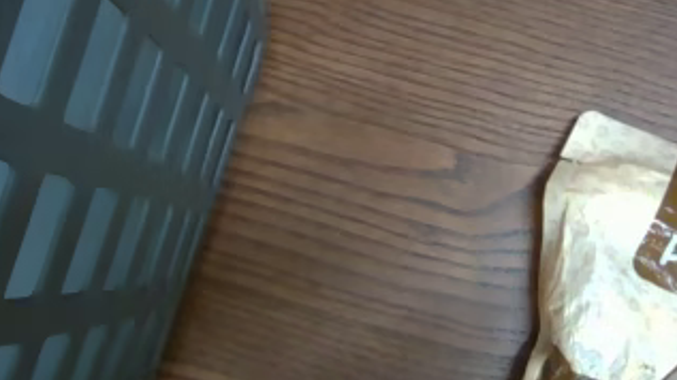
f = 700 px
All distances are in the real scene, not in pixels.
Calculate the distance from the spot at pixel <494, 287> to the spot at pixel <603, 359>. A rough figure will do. 6 centimeters
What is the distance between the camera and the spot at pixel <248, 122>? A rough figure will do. 32 centimeters
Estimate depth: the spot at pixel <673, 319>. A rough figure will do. 25 centimeters
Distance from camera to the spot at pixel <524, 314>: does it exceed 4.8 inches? yes
